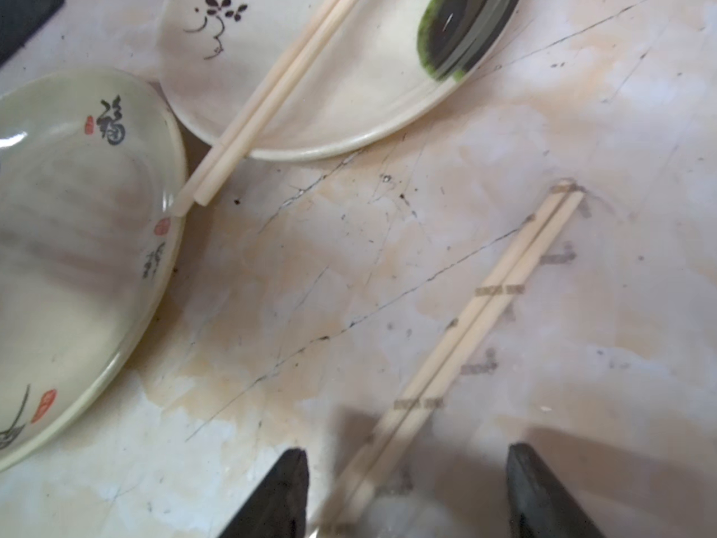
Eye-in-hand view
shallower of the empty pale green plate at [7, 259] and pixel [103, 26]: empty pale green plate at [7, 259]
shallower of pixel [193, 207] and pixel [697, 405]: pixel [697, 405]
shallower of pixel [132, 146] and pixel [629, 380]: pixel [629, 380]
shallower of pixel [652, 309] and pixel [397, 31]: pixel [652, 309]
